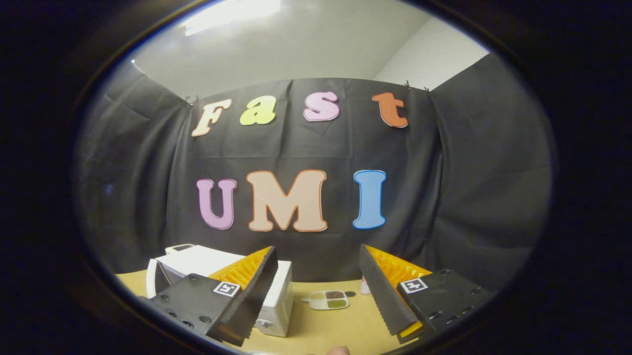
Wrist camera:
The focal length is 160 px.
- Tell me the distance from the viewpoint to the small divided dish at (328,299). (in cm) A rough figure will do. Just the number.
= 46
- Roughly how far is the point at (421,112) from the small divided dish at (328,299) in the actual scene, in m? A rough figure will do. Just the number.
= 1.15
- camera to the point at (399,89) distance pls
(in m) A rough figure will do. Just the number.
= 0.72
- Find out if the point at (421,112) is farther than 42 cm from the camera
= yes
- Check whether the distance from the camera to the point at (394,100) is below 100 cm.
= yes
